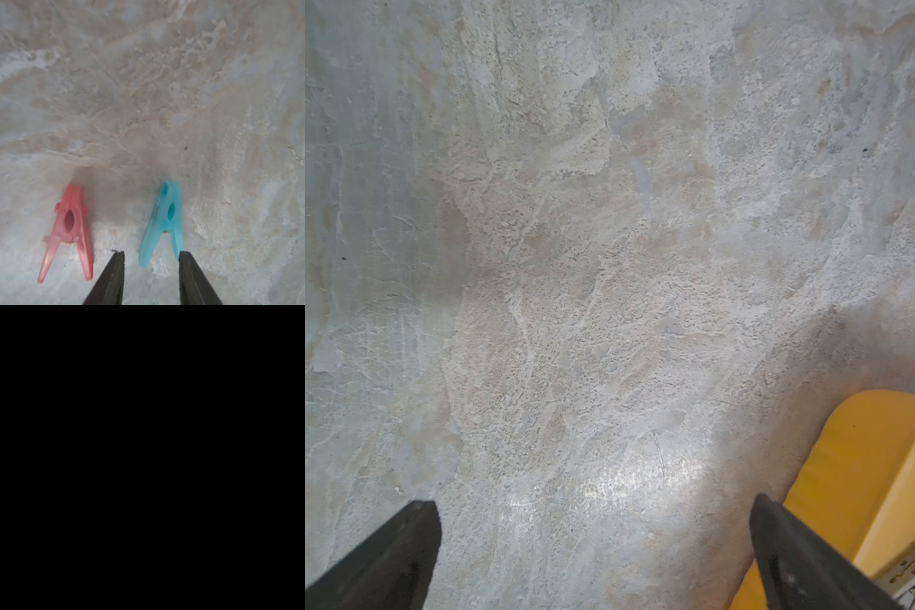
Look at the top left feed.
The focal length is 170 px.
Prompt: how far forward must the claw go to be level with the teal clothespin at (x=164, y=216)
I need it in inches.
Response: 0.7 inches

